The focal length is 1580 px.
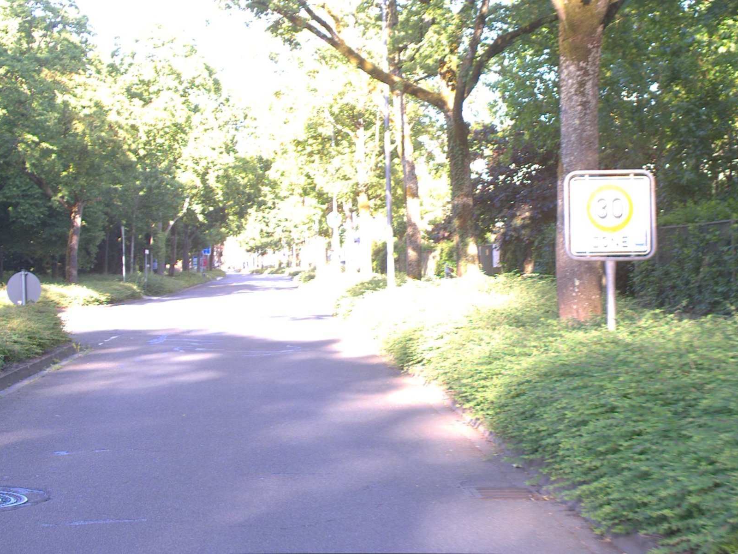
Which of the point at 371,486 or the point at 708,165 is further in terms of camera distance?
the point at 708,165

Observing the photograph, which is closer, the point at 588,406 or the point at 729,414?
the point at 729,414

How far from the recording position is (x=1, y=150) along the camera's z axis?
6204cm

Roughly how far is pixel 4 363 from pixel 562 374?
10262 millimetres

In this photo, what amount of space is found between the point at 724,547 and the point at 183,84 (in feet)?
194

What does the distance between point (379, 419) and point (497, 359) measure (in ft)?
4.42

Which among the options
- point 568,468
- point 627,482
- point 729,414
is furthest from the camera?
point 568,468

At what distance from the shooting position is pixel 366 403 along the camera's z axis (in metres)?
17.2

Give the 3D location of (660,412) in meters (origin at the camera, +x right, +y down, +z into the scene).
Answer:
(1.57, 0.72, 8.53)

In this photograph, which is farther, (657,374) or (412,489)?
(412,489)

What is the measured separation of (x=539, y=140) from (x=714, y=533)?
42.9 m

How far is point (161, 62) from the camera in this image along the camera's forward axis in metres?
67.5

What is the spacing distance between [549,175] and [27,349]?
30.8 metres

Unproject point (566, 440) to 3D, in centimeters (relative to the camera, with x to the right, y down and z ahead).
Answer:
(119, 98, 953)

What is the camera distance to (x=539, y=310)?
19342mm

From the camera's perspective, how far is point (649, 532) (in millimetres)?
7456

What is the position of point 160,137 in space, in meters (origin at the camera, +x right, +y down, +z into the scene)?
(-8.41, -5.57, 63.81)

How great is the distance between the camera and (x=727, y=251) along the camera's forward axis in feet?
86.9

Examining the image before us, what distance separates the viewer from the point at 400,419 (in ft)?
50.7

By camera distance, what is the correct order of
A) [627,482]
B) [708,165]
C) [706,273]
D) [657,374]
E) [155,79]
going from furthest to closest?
[155,79]
[708,165]
[706,273]
[657,374]
[627,482]

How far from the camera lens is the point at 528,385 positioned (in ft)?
38.8

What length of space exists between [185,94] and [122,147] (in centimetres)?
795

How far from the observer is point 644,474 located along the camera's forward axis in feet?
26.1
